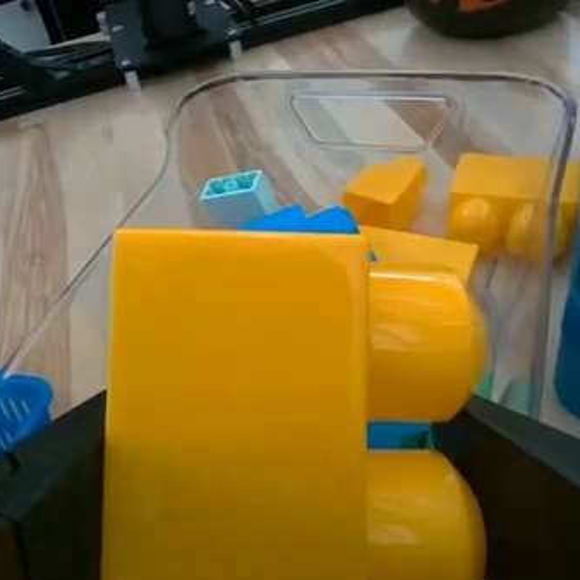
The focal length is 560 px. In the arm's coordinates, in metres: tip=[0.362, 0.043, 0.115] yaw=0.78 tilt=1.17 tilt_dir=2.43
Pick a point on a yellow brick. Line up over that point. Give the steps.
Yellow brick: at (278, 412)
Spot straight below the gripper: (290, 407)
Gap right in the image ≈ 0.000 m
Gap up in the image ≈ -0.021 m
Image right, in the arm's axes = (cos(yaw), sin(yaw)) = (cos(0.78), sin(0.78)) = (0.711, 0.703)
Image up, in the arm's axes = (-sin(yaw), cos(yaw)) = (-0.703, 0.711)
Move = gap right · image right + gap up · image up = 0.000 · (0.711, 0.703) + (-0.021) · (-0.703, 0.711) = (0.015, -0.015) m
Goal = tip + move = (0.362, 0.043) + (0.015, -0.015) = (0.377, 0.028) m
Distance to move = √(0.015² + (-0.015)²) = 0.021 m
Lined up already (within 0.02 m)? 0.021 ≥ 0.02, so no
